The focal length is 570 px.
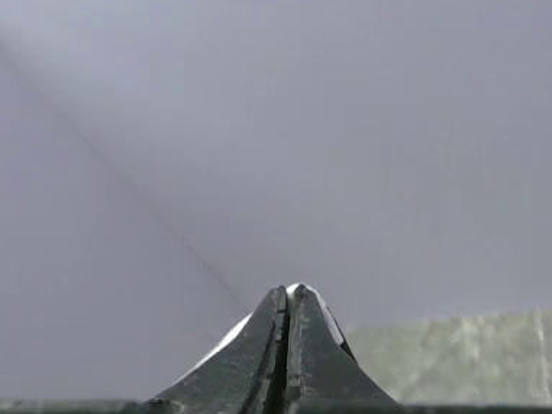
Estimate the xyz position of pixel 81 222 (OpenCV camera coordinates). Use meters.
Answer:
(-0.324, 0.026, 0.971)

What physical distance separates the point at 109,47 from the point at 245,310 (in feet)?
1.970

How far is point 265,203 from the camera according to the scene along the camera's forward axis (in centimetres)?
93.5

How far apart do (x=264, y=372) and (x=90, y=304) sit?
921 millimetres

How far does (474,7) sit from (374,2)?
108mm

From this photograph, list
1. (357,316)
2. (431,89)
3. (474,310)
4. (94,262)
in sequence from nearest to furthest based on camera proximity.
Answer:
(431,89), (474,310), (94,262), (357,316)

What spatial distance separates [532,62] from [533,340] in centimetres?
42.2

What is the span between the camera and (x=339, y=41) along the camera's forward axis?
0.677 m

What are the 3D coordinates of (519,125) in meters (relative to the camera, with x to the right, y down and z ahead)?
(0.286, -0.096, 0.654)

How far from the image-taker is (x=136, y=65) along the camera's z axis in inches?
33.04

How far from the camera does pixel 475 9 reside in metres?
0.586

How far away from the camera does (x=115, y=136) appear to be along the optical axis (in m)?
0.974

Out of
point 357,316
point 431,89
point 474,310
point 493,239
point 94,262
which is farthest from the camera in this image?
point 357,316

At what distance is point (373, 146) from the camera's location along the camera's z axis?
764 mm

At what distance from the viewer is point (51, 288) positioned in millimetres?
908

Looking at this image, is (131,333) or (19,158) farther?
(131,333)

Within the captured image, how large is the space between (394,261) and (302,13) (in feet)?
1.382

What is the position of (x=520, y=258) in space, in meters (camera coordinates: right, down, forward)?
(0.352, 0.074, 0.793)

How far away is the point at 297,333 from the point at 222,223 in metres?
0.918

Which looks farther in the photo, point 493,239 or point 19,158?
point 19,158

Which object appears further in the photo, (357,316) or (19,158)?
(357,316)

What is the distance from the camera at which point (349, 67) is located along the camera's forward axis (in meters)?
0.696

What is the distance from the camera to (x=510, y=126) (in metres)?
0.660
